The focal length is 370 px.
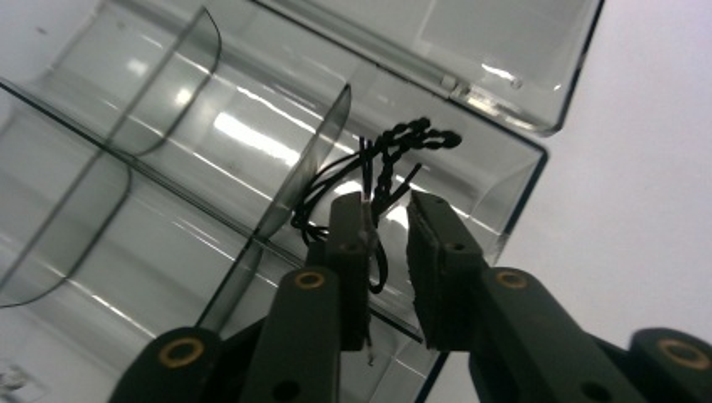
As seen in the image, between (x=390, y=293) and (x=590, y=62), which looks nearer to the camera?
(x=390, y=293)

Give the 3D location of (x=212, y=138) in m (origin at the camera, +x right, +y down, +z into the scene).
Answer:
(-0.056, -0.024, 0.142)

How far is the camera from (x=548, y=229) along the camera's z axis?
0.454 ft

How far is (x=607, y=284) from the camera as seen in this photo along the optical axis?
0.135m

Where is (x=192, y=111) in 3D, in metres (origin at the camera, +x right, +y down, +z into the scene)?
(-0.065, -0.035, 0.144)

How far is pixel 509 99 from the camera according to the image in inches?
5.68

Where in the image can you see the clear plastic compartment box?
(168, 151)

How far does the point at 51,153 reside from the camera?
0.144 meters

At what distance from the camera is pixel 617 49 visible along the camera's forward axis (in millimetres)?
152

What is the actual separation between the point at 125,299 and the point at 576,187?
17.7 centimetres

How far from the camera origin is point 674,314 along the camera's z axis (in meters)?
0.132

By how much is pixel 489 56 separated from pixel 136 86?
5.69 inches

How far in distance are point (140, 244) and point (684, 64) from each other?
0.754ft

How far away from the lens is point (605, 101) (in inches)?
5.82

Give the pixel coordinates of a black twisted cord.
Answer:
(395, 155)

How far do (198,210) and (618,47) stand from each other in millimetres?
184

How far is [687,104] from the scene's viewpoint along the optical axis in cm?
14.7
